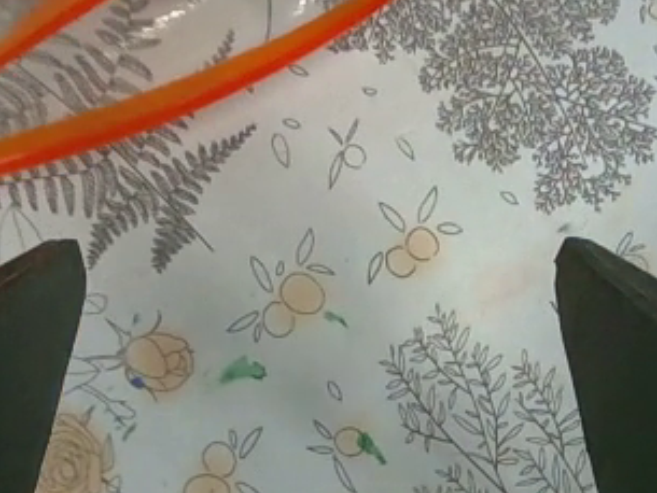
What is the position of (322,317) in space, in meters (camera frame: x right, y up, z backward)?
(-0.002, -0.020, -0.242)

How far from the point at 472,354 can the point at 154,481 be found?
0.095 metres

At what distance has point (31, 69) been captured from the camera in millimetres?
238

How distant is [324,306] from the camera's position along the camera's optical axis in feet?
0.793

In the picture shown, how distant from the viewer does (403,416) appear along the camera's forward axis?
0.243 metres

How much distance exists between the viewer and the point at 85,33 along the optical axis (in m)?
0.238

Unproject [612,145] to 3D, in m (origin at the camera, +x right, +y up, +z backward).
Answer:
(0.082, 0.029, -0.244)

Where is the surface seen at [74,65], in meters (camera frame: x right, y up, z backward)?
(-0.073, 0.052, -0.239)

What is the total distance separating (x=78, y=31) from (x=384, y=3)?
0.292 feet

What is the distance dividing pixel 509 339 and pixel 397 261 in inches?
1.51

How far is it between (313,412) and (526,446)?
0.198ft

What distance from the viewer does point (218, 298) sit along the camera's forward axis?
241mm

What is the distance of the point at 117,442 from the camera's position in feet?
0.789

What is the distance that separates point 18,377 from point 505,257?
15.5cm

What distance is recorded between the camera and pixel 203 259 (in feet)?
0.789

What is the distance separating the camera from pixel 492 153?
243 mm

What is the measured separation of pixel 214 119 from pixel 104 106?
0.104ft

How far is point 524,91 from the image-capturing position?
0.243m
